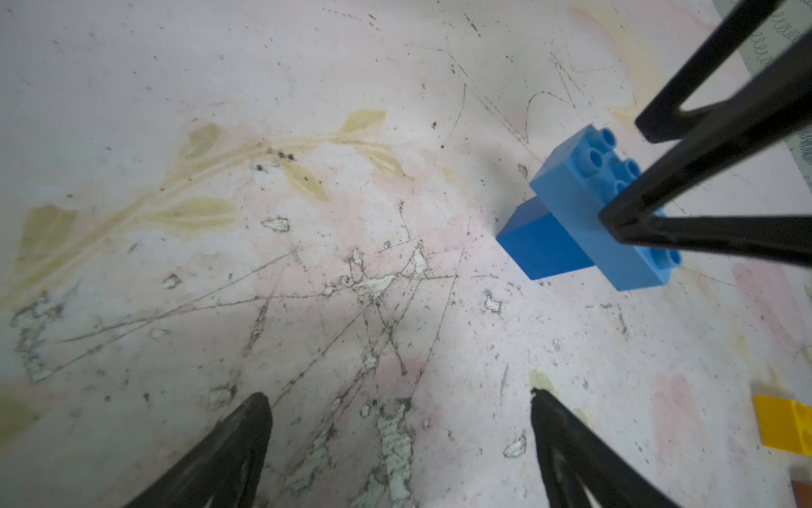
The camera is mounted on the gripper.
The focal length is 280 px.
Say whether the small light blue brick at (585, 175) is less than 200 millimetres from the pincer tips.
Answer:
yes
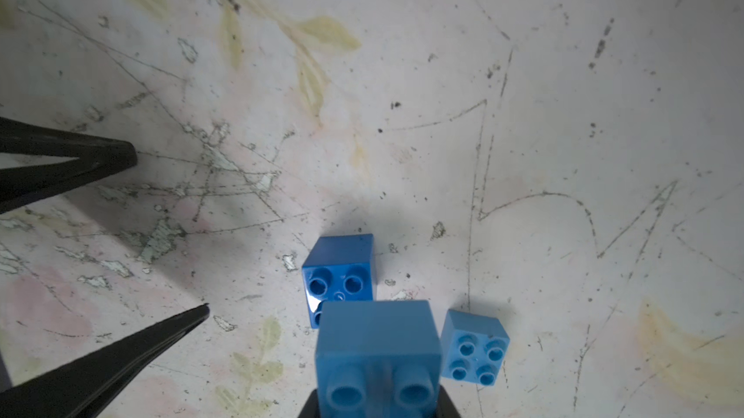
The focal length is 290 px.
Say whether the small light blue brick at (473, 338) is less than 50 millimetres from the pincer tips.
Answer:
no
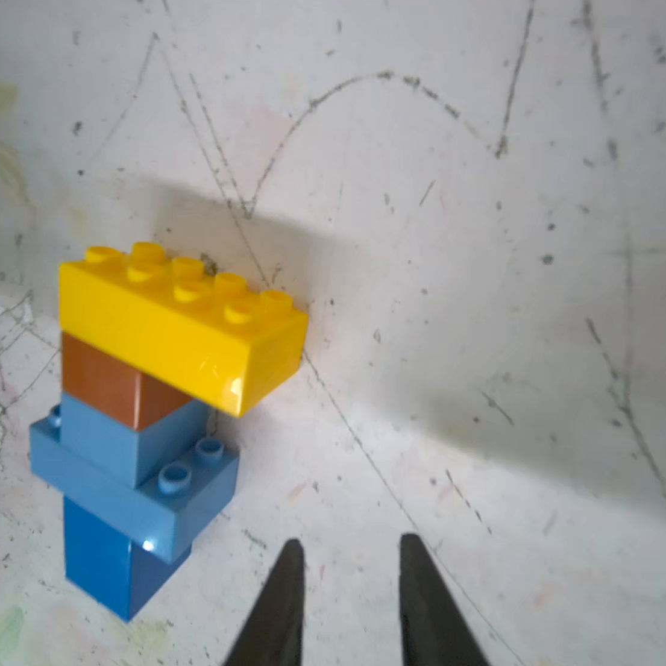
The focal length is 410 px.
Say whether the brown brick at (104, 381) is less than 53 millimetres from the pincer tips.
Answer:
no
